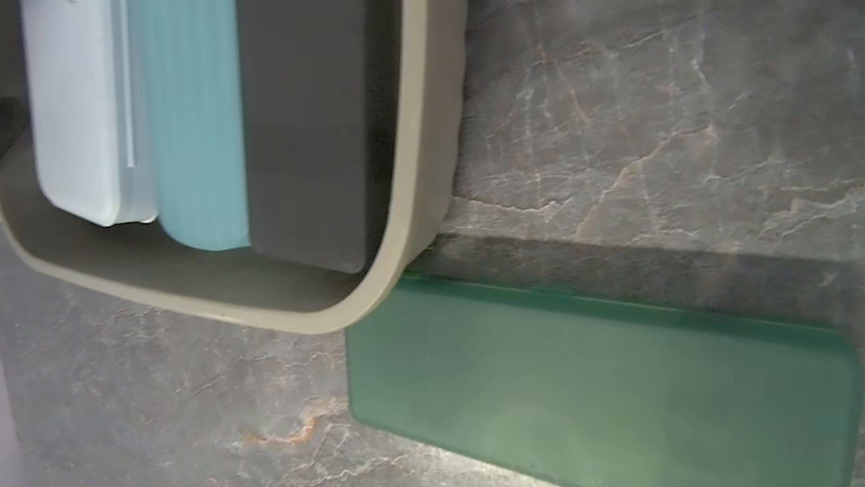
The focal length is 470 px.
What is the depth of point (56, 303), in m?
0.428
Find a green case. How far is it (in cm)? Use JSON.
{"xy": [692, 413], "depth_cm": 15.3}
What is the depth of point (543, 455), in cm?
18.2
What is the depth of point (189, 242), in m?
0.228
